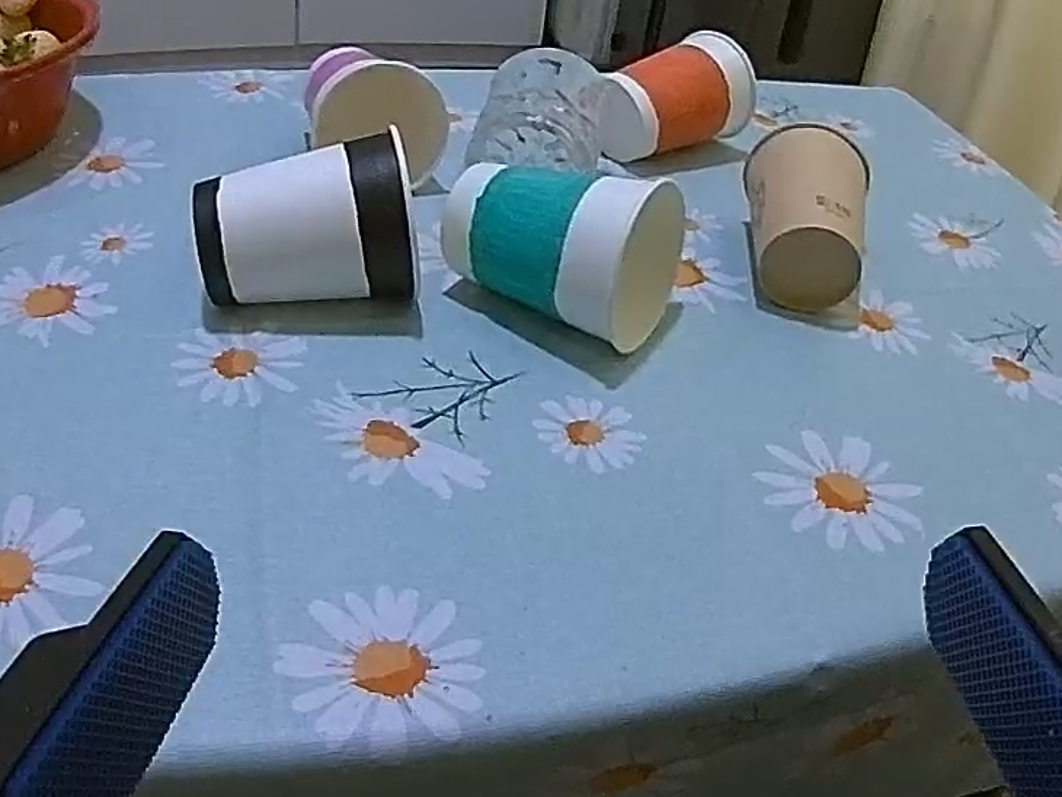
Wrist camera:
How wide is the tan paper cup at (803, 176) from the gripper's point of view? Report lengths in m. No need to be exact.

0.06 meters

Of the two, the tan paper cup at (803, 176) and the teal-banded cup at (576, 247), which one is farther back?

the tan paper cup

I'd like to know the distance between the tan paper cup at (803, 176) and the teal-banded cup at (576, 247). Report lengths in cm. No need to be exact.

14 centimeters

